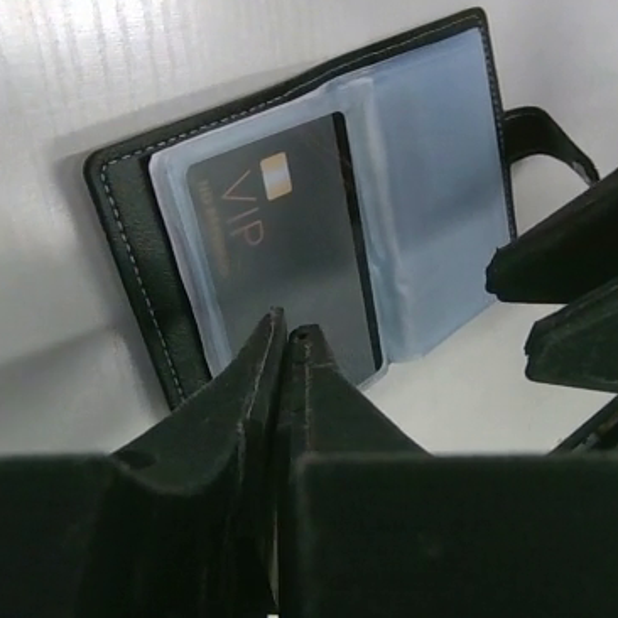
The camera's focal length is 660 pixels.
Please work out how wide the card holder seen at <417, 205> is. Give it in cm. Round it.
Best guess: 9 centimeters.
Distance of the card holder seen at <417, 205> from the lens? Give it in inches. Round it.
I'd say 8 inches.
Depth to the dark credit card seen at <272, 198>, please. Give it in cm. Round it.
Maybe 17 centimeters.
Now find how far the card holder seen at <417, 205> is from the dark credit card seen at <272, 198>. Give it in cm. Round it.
Around 6 centimeters.
